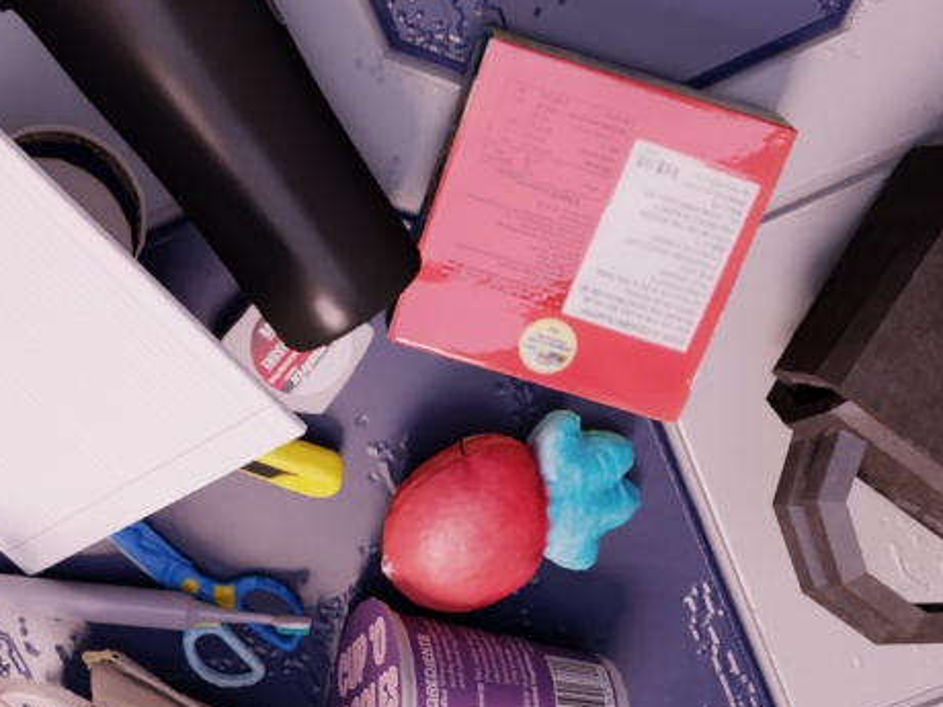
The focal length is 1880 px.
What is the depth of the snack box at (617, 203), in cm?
85.3
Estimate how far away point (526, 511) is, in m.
0.871
